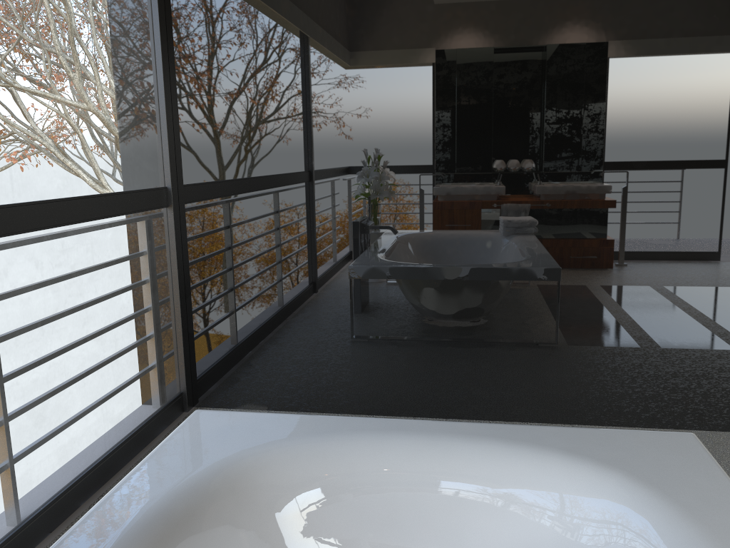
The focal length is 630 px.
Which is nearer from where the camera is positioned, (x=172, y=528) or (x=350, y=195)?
(x=172, y=528)

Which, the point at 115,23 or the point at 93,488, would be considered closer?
the point at 93,488

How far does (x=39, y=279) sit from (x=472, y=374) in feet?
7.77

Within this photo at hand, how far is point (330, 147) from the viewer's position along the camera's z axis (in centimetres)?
278

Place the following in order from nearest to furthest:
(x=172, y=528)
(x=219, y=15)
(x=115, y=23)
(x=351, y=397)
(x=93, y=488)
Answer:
(x=172, y=528) → (x=93, y=488) → (x=219, y=15) → (x=351, y=397) → (x=115, y=23)

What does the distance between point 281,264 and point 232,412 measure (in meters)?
1.22

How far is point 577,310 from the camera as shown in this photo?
2.74 metres

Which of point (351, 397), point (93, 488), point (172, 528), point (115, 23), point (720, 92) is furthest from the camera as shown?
point (115, 23)

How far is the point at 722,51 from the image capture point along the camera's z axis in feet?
8.11

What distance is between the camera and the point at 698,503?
1.27m

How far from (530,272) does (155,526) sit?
1.93m

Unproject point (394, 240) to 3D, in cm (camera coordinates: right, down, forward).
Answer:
(13, -12, 281)

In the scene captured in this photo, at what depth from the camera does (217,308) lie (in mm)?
3004

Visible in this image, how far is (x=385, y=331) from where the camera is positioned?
2.89m

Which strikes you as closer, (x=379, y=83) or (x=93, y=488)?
(x=93, y=488)

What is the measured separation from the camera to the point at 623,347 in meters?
2.73

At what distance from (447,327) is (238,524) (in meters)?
1.60

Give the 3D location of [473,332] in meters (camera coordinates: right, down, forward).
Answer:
(0.49, 0.29, 2.83)

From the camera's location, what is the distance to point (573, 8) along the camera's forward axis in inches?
99.5

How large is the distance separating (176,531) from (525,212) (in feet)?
6.36

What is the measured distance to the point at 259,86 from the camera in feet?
9.14

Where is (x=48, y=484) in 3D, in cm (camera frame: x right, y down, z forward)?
(-234, 160, 468)

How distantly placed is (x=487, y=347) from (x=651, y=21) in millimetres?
1490
